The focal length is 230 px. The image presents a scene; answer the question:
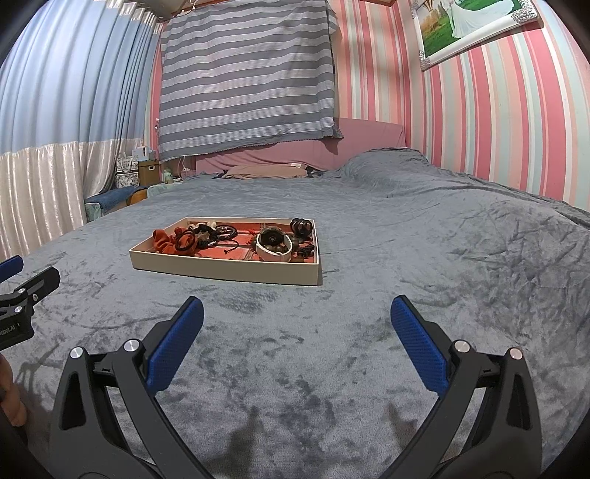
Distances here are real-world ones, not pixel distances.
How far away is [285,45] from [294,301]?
2227mm

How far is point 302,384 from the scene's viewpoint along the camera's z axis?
0.17 metres

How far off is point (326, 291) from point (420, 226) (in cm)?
33.7

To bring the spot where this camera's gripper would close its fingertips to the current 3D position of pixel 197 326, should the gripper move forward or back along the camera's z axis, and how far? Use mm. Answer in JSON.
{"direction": "back", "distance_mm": 30}

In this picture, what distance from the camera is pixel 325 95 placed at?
1.68 metres

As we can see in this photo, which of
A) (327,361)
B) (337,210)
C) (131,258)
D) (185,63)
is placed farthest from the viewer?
(185,63)

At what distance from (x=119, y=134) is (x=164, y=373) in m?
2.51

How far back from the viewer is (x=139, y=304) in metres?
0.25

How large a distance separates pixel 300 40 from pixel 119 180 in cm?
217.2

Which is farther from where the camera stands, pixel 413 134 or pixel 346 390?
pixel 413 134

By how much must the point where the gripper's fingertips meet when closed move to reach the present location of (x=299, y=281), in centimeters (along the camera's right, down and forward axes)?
(0.6, 3.1, 19.3)

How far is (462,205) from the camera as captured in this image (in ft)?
1.58

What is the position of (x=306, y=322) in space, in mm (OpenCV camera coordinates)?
(13, 101, 249)

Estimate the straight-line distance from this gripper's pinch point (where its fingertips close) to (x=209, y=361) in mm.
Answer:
132

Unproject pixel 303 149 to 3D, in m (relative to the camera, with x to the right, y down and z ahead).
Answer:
(0.073, -0.748, 1.919)

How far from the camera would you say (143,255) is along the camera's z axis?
325 mm

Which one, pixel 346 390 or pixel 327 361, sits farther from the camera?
pixel 327 361

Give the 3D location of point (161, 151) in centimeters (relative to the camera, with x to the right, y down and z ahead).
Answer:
(-133.4, -82.6, 189.4)

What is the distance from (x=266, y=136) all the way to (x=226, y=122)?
39.8 centimetres

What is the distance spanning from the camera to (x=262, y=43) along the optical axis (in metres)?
1.55

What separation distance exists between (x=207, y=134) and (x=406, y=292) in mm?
2092

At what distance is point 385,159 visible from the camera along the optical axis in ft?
5.15

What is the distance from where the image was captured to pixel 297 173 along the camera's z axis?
1797 mm

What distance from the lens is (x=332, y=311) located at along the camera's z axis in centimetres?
26.6

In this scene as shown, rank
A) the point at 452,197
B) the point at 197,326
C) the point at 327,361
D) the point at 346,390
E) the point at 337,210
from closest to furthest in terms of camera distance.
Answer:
the point at 197,326 → the point at 346,390 → the point at 327,361 → the point at 452,197 → the point at 337,210

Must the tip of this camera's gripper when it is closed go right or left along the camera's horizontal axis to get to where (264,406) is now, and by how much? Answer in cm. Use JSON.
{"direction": "left", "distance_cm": 2.6}

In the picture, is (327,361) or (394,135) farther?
(394,135)
